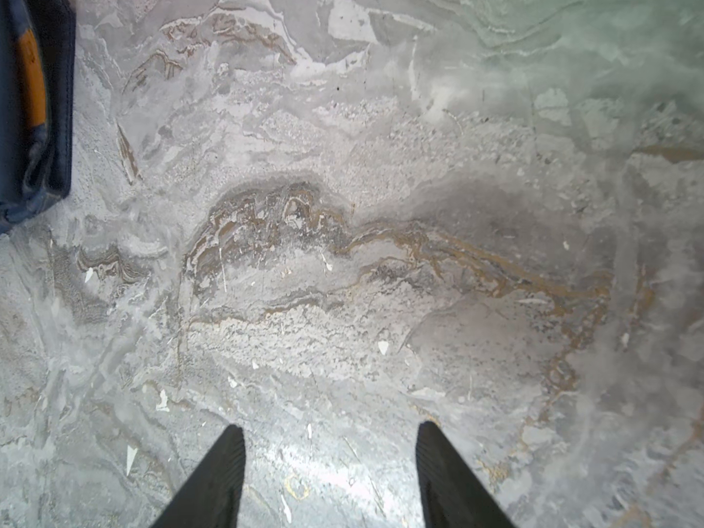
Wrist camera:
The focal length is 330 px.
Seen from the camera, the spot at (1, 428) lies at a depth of 0.277 m.
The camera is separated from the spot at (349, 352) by 0.166 m.
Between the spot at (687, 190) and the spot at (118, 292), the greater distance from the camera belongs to the spot at (118, 292).
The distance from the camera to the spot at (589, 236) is 0.135 m.
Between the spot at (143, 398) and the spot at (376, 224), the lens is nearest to the spot at (376, 224).
